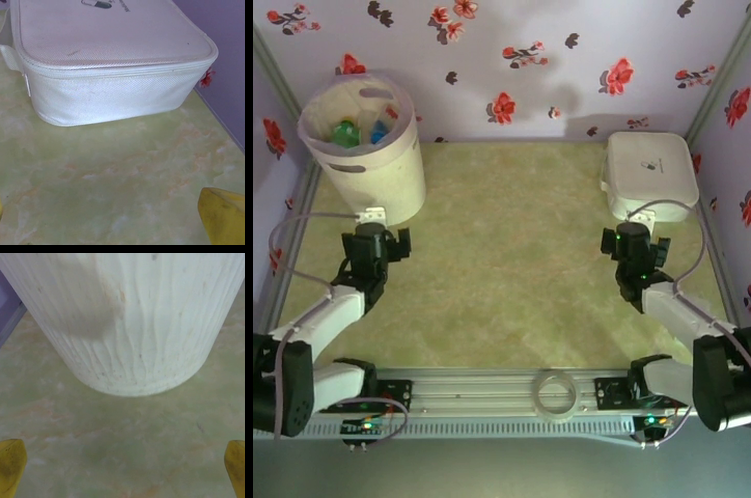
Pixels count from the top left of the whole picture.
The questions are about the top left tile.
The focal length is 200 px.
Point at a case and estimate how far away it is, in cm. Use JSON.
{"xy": [110, 30], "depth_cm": 21.7}
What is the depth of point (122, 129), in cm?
25.8
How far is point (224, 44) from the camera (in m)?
0.322
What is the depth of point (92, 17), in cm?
23.0
